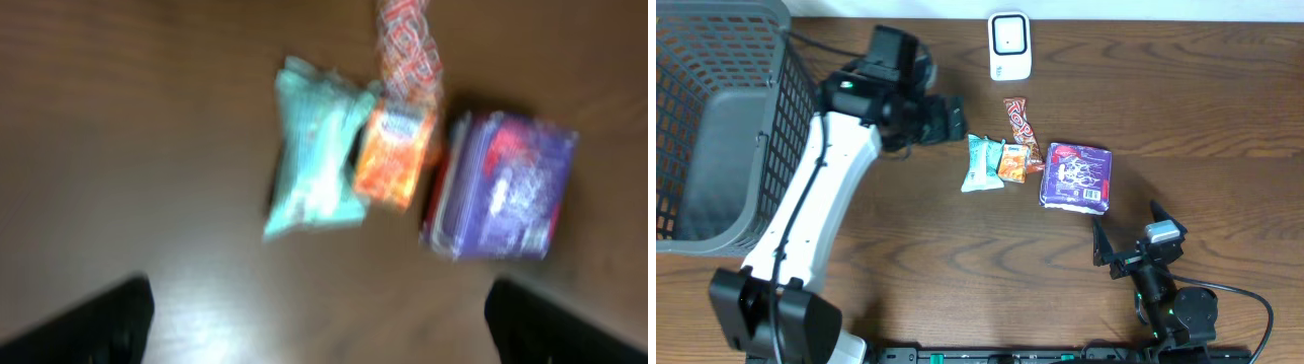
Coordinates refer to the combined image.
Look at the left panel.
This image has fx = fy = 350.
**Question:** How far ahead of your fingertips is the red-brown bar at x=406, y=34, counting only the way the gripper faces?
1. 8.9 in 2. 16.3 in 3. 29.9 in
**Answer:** 1

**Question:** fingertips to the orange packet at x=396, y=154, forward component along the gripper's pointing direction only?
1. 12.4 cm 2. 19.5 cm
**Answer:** 2

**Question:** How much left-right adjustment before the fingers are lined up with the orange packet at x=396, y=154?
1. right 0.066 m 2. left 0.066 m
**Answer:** 1

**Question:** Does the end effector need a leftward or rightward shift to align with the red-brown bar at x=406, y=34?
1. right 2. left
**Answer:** 1

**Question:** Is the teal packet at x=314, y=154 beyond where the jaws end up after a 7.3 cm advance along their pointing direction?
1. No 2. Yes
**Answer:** 2

